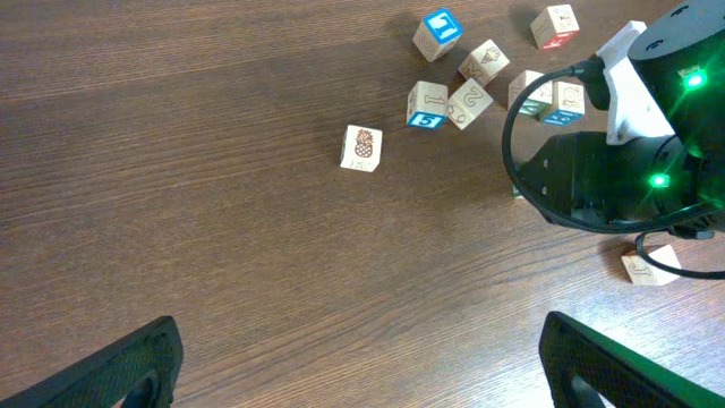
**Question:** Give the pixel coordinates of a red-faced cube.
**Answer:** (555,26)

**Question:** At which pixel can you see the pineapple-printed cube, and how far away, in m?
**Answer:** (360,149), 0.31 m

